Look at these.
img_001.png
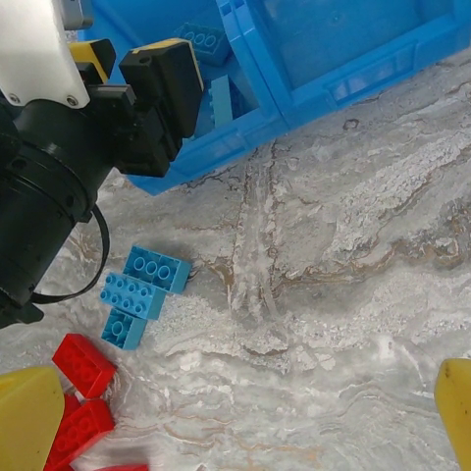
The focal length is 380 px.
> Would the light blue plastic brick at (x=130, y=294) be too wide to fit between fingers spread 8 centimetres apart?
Nope.
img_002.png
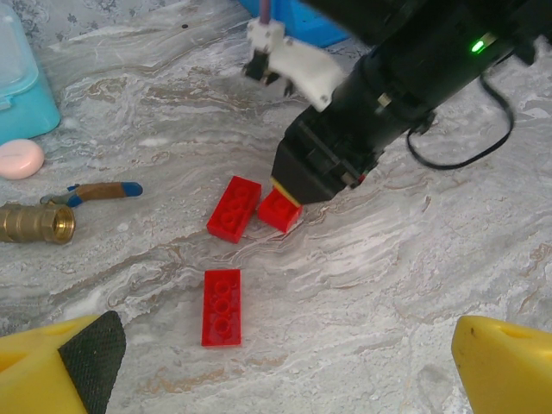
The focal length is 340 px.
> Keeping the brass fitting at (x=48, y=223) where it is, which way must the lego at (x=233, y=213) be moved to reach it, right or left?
Left.
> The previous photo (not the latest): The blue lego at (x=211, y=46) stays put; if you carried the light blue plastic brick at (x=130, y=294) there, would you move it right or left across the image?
Right.
